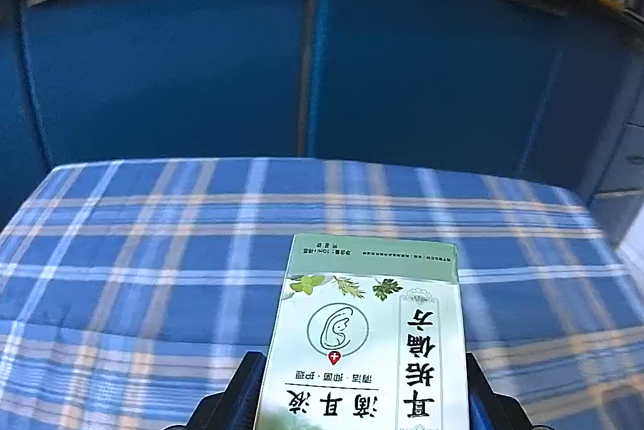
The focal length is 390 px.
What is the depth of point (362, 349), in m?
0.104
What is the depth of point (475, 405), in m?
0.092
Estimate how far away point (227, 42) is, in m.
0.404
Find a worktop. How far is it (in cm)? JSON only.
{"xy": [121, 283], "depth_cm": 22.0}
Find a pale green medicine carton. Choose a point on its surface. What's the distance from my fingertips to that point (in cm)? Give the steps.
Where the fingertips would meet: at (362, 360), depth ≈ 13.1 cm
Pale green medicine carton: at (365, 365), depth ≈ 10.1 cm
Ahead = object depth − fingertip depth = 10.1 − 13.1 = -3.0 cm
Right of the fingertips ≈ 0.1 cm
Down from the fingertips ≈ -0.6 cm
Straight-line distance = √(ahead² + right² + down²) = √((-3.0)² + 0.1² + (-0.6)²) = 3.1 cm
